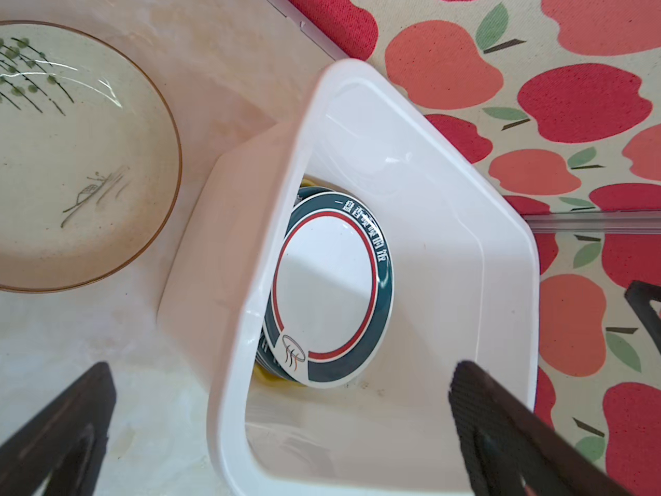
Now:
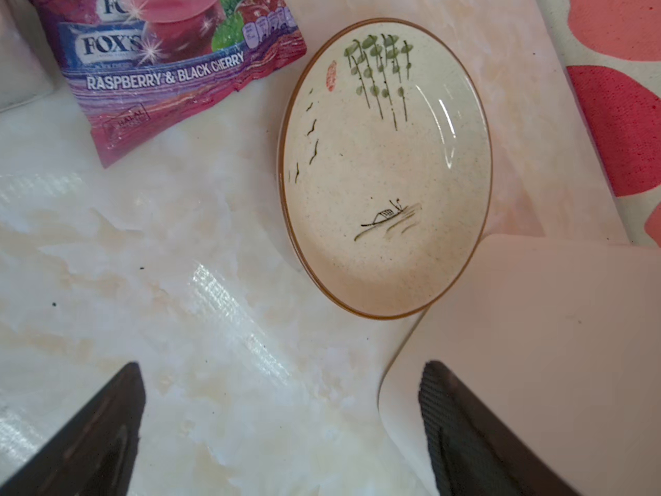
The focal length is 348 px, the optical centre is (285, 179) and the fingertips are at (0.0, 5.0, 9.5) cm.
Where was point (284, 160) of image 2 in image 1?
out of view
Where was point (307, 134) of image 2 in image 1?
out of view
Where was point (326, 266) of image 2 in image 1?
[30, 267]
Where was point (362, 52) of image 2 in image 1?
out of view
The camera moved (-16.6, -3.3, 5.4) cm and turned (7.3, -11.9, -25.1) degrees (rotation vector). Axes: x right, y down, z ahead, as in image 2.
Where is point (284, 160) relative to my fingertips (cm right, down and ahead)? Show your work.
In image 1: out of view, so can't triangulate
Depth: about 18.4 cm
Right of the camera = (x - centre x) * depth / focal length = (284 - 285) * 18.4 / 348 = -0.1 cm
Down from the camera = (y - centre y) * depth / focal length = (160 - 179) * 18.4 / 348 = -1.0 cm
Offset = (right, down, depth) - fingertips = (-0.1, -1.0, 18.4) - (0.0, 5.0, 9.5) = (-0.1, -6.0, 8.9) cm
Between the fingers? no
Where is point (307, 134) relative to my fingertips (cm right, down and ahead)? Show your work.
In image 1: out of view, so can't triangulate
Depth: about 21.7 cm
Right of the camera: about 1.3 cm
Down from the camera: about -2.6 cm
Offset = (right, down, depth) - fingertips = (1.3, -2.6, 21.7) - (0.0, 5.0, 9.5) = (1.3, -7.6, 12.2) cm
Between the fingers? no
